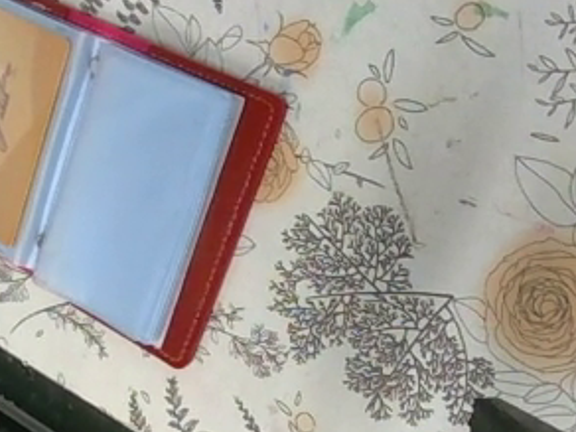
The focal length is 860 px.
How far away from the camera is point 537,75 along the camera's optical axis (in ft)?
0.834

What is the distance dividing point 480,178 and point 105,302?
0.468ft

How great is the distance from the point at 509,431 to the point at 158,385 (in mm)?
208

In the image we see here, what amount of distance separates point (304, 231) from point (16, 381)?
0.155 meters

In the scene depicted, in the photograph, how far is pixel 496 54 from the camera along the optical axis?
0.852 ft

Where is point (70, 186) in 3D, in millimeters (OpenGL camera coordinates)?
(-83, 11, -322)

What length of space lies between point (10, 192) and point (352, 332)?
0.151 metres

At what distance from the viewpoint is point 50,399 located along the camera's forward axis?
348 millimetres

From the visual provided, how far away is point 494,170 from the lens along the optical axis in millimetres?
260

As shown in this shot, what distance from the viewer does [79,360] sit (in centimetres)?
33.5

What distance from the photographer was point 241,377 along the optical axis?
11.82 inches

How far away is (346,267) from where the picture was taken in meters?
0.282

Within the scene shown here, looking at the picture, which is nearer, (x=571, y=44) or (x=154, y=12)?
(x=571, y=44)

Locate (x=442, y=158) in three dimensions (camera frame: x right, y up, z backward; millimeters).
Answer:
(46, 17, -267)

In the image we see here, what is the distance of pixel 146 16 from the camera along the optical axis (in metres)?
0.317

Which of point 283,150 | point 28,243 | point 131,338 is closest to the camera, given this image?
point 283,150

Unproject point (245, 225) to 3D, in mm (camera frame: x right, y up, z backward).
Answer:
(-15, -4, -298)

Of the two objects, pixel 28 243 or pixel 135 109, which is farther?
pixel 28 243

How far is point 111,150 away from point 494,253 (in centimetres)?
14.1

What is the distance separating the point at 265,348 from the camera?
29.6 cm

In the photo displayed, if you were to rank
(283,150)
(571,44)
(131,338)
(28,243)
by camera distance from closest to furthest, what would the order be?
(571,44) < (283,150) < (131,338) < (28,243)

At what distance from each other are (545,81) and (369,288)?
0.081 meters
